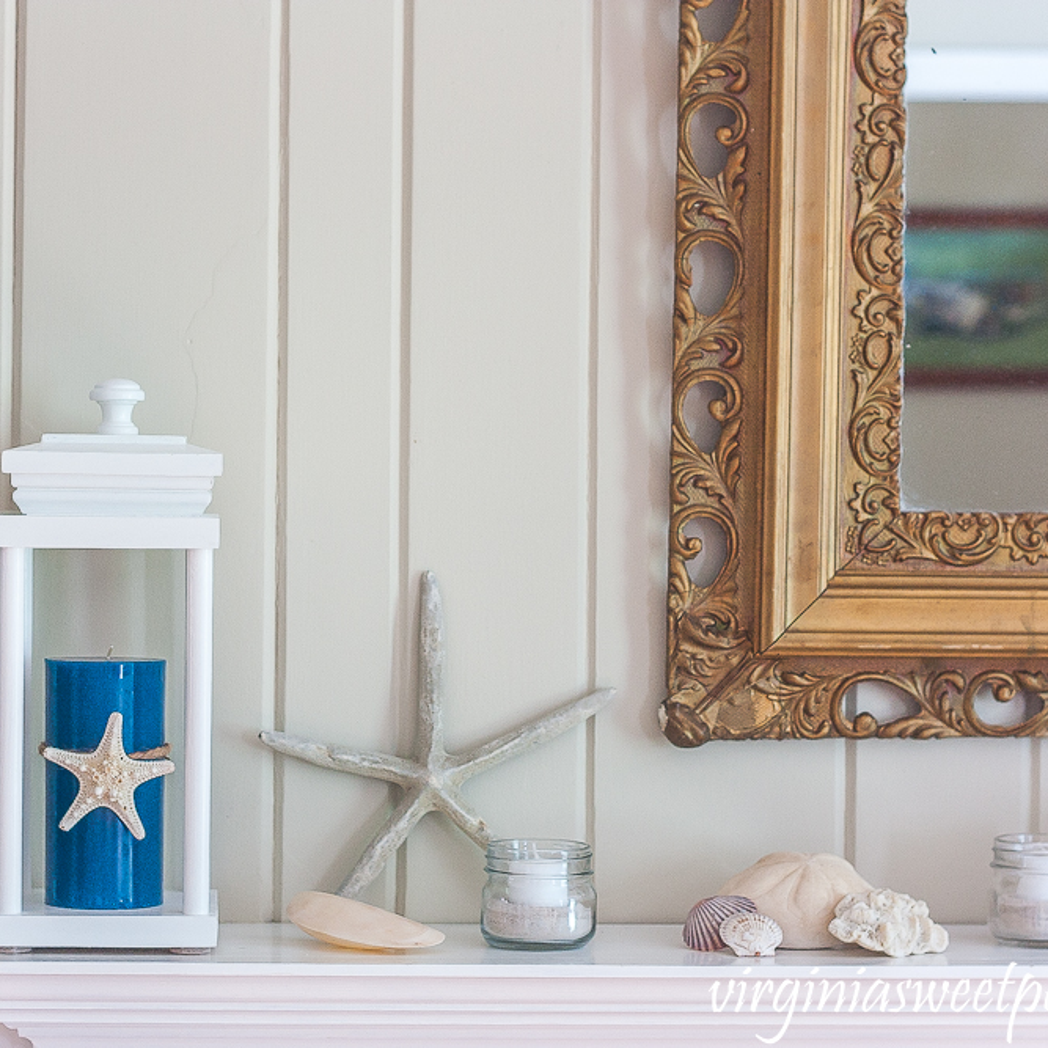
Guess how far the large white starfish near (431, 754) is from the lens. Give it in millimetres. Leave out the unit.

1367

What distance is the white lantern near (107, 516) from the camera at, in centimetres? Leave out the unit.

127.4

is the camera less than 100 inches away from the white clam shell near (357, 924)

Yes.

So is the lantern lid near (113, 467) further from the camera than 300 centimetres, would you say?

No.

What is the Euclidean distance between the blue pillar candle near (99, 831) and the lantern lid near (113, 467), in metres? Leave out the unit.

0.228

